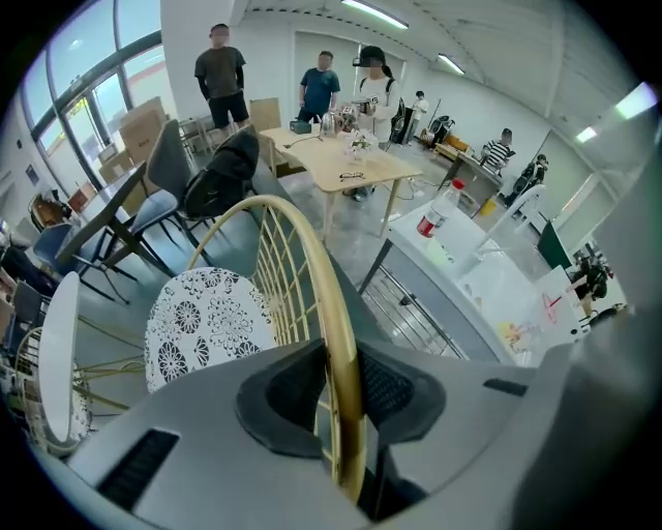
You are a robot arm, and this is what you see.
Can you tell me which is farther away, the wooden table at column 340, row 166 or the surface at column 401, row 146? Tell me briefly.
The surface at column 401, row 146.
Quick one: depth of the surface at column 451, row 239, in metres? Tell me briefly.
About 0.490 m.
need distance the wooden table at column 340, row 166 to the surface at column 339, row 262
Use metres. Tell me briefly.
Estimated: 0.792 m.
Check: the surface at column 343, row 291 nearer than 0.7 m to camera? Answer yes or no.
No.
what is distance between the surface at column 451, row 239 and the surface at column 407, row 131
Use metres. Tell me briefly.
Around 4.631 m, point to point.
